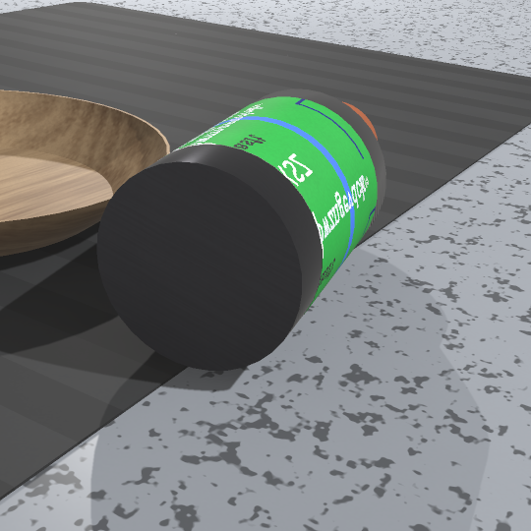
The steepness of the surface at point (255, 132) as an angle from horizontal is 3 deg.
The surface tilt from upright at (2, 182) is 90 deg.
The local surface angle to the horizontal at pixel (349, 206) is 73 deg.
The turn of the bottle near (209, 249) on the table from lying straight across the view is 70 deg.
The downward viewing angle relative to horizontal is 25 deg.
